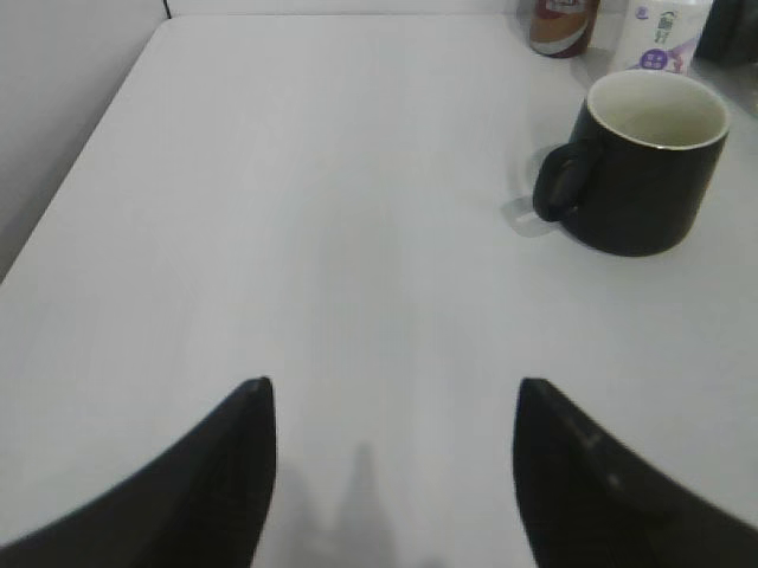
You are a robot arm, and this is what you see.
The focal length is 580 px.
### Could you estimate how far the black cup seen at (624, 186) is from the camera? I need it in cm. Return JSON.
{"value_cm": 34.2}

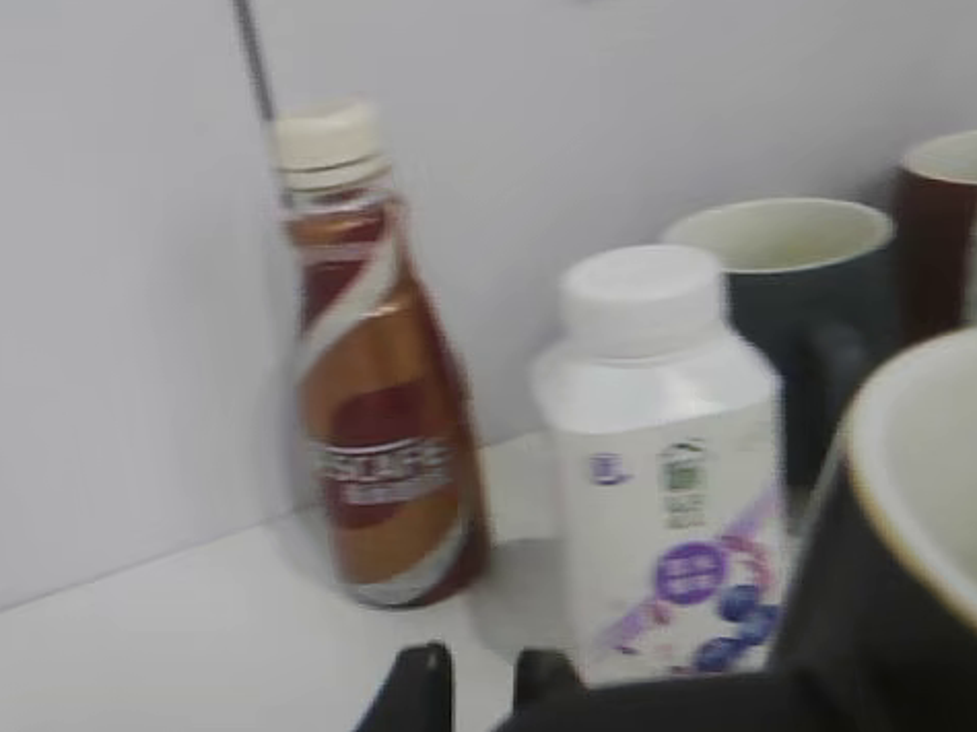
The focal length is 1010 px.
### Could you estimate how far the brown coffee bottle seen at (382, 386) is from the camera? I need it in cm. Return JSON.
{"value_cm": 31.0}

